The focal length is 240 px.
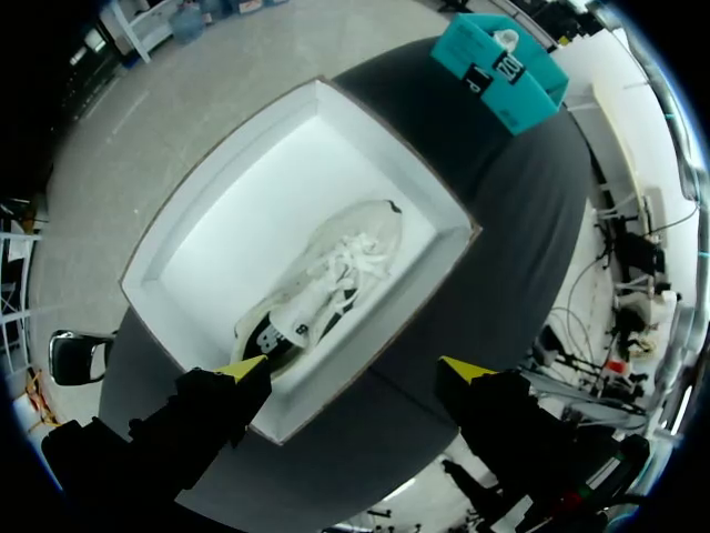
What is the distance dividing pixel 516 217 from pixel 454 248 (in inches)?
10.10

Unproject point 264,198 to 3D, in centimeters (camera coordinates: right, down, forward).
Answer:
(-13.1, -10.7, 30.9)

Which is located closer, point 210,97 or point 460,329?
point 460,329

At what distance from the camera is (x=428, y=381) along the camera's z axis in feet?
1.22

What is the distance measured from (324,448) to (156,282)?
40.4 cm

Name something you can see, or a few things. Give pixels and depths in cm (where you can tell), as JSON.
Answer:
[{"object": "sneaker", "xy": [323, 283], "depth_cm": 23.7}, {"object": "teal box", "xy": [504, 72]}]

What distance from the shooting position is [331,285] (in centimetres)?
24.1

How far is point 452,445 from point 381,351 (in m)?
1.71

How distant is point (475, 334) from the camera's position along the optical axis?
385 millimetres

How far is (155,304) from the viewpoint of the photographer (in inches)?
9.16

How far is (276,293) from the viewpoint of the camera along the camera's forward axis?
0.23 metres

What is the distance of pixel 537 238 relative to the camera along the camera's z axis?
41.4cm

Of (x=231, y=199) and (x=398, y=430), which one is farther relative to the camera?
(x=398, y=430)

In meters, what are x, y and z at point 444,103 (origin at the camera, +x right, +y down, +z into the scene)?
(0.180, -0.341, 0.360)

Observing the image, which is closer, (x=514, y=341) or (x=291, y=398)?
(x=291, y=398)

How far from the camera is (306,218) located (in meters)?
0.32

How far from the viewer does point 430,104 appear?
35.4cm

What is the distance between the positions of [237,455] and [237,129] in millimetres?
538
